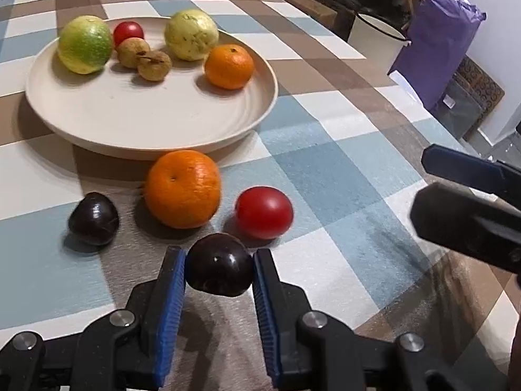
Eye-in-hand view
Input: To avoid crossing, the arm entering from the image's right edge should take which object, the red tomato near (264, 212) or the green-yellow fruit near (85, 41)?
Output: The red tomato.
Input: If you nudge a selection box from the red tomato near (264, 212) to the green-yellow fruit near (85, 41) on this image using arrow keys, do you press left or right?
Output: Left.
